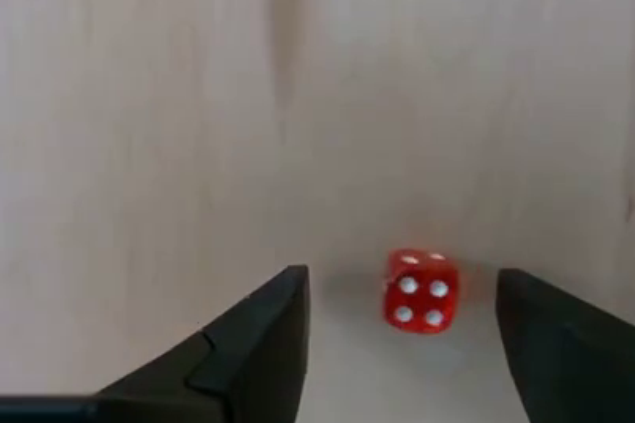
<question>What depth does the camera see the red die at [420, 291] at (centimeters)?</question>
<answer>Maybe 10.2 centimeters.</answer>
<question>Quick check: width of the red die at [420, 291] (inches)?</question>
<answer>I'd estimate 0.6 inches.</answer>
